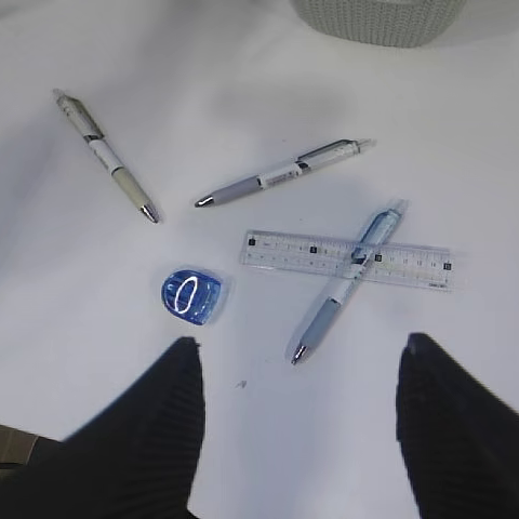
Operator: What gripper opening do I need for the blue pencil sharpener near (189, 292) (cm)?
Robot: About 4.2 cm across.
Operator: How far away from the viewer does the blue pencil sharpener near (189, 292) sit (cm)?
Robot: Roughly 39.1 cm from the viewpoint.
Operator: i need the depth for the grey pen near (72, 107)
Answer in cm.
Robot: Around 44.3 cm.
